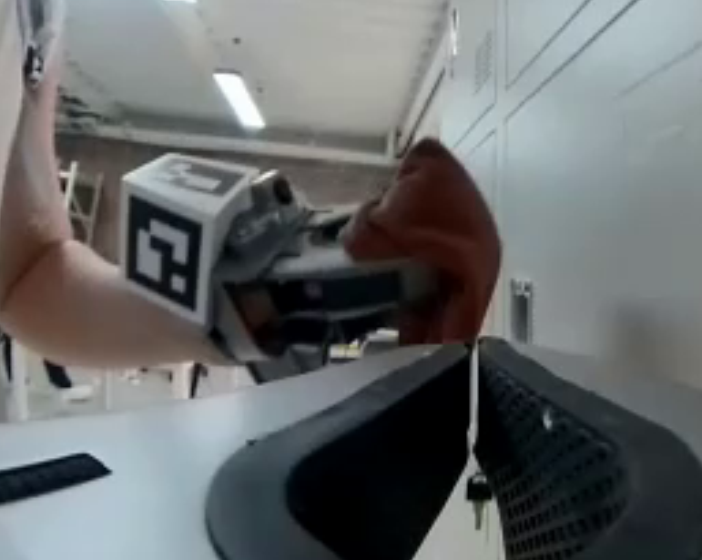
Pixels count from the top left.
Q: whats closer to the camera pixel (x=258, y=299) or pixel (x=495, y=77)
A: Pixel (x=258, y=299)
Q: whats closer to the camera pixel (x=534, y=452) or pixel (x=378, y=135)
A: Pixel (x=534, y=452)
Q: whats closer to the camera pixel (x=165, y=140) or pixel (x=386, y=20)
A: Pixel (x=386, y=20)
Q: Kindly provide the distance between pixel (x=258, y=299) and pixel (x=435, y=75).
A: 3.12 metres
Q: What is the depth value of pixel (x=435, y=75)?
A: 2.85 metres
